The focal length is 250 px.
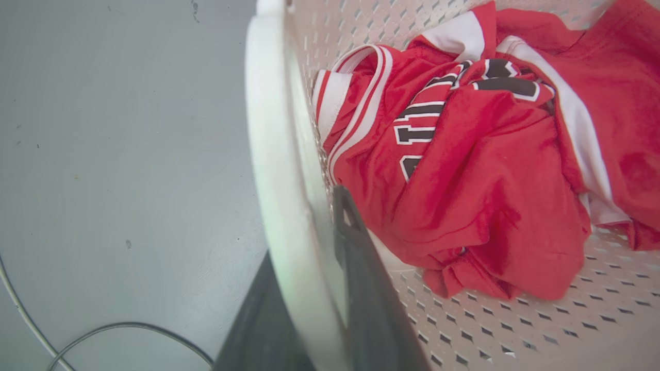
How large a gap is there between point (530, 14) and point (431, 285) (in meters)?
0.226

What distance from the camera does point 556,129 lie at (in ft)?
0.565

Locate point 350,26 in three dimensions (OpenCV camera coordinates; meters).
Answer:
(0.017, -0.115, 0.192)

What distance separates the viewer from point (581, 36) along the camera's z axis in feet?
0.591

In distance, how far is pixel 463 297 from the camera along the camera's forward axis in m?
0.181

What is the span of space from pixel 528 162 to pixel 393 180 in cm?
9.2

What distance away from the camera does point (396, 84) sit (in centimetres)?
19.7

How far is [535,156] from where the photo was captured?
0.172 meters

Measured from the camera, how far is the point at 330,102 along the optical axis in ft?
0.673

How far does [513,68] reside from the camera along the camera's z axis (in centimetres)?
17.6

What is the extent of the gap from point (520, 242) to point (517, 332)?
2.19 inches

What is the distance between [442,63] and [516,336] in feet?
0.654

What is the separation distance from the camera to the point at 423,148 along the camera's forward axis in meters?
0.186

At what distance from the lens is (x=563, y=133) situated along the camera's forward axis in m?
0.169

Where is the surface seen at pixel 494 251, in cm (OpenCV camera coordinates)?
(11.5, 5.1, 17.1)

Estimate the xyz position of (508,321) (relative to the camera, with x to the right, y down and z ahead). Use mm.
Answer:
(118, 95, 159)

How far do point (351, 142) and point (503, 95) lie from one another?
0.355 feet

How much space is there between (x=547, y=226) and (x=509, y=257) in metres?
0.034
